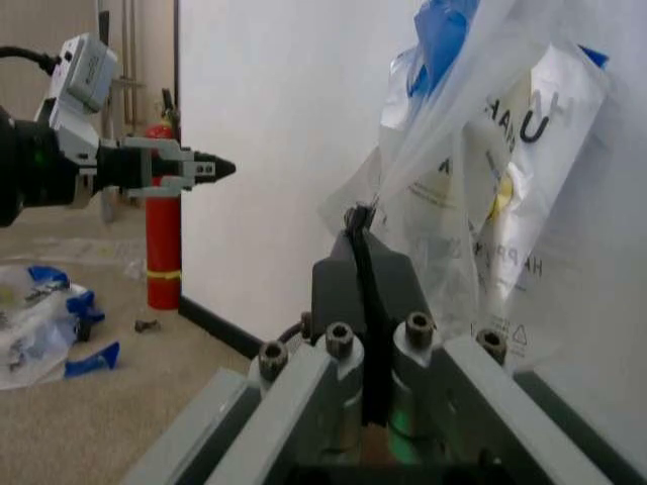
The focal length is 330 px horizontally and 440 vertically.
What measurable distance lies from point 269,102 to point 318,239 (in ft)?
0.860

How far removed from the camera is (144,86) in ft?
11.506

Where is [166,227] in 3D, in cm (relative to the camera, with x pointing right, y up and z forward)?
(-46.8, 3.6, 100.3)

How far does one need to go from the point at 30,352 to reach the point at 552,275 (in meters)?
1.044

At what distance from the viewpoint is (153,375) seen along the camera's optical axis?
76.0cm

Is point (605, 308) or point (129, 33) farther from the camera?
point (129, 33)

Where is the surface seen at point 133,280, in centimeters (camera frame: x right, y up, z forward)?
(-68.8, -10.3, 121.5)

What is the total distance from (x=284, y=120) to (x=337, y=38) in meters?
0.171

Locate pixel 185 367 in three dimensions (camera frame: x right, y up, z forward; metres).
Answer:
(-0.326, -0.226, 0.798)

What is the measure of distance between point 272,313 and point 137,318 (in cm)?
46.5

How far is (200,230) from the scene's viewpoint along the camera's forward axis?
92.2 centimetres

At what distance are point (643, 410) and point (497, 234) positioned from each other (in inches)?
10.86

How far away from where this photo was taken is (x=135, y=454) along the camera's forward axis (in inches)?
22.68

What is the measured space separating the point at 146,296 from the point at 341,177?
2.677 feet

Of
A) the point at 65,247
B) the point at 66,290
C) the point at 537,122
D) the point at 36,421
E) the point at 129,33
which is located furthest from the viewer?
the point at 129,33

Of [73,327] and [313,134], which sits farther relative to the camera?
[73,327]

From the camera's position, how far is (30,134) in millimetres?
246

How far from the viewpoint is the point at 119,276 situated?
4.062 ft

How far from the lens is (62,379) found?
0.711 metres

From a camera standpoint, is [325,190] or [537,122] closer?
[537,122]

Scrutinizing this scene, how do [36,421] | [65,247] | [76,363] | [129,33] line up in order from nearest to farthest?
1. [36,421]
2. [76,363]
3. [65,247]
4. [129,33]

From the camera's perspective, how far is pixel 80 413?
63.6 cm

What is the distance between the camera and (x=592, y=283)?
0.447m
